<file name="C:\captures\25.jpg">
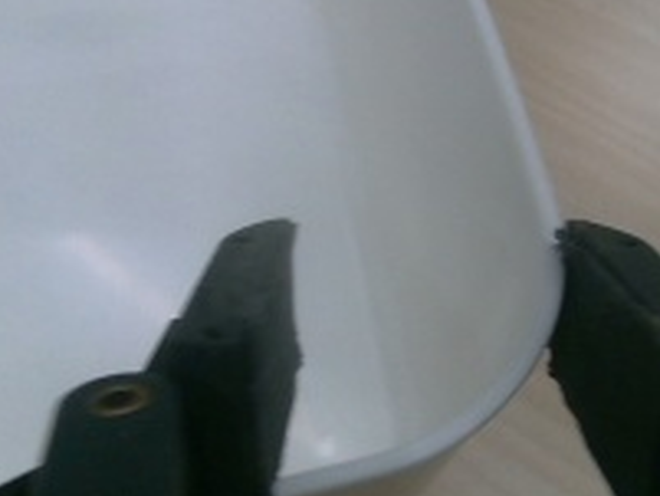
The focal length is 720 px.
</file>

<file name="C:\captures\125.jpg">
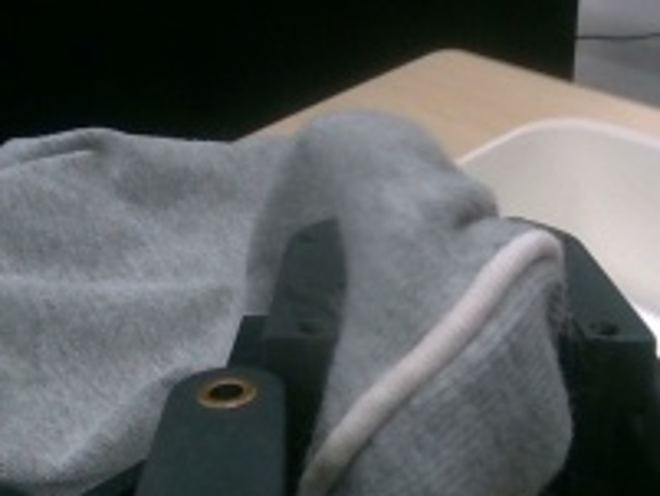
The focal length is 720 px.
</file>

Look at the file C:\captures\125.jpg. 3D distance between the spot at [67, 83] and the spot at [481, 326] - 104 centimeters
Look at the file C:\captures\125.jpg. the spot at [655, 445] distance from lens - 7 centimeters
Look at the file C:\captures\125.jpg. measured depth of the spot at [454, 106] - 63 centimeters
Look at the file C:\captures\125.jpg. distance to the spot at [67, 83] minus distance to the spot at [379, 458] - 94 centimeters
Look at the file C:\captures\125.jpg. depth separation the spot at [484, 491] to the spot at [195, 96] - 108 centimeters
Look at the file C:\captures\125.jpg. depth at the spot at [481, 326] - 7 centimeters
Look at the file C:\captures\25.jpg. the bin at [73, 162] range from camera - 23 centimeters
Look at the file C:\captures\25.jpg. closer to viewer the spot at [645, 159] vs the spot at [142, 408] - the spot at [142, 408]
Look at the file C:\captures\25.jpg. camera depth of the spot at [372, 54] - 21 centimeters
